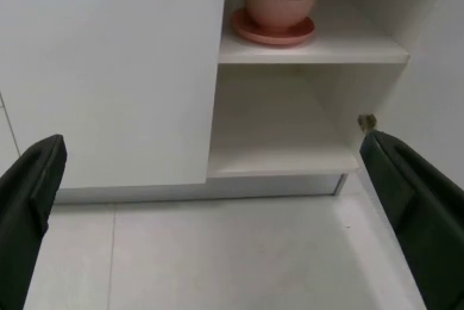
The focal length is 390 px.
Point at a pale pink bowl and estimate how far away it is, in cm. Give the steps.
Pixel: (276, 13)
Edge pixels: (245, 2), (310, 7)
Apparent span = sqrt((310 - 245)^2 + (7 - 2)^2) = 65 px
Actual span: about 12.1 cm
Distance from the camera = focal length * actual span / apparent span = 390 * 12.1 / 65 = 72.6 cm
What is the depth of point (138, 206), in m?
0.932
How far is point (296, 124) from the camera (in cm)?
100.2
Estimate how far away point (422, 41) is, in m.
0.706
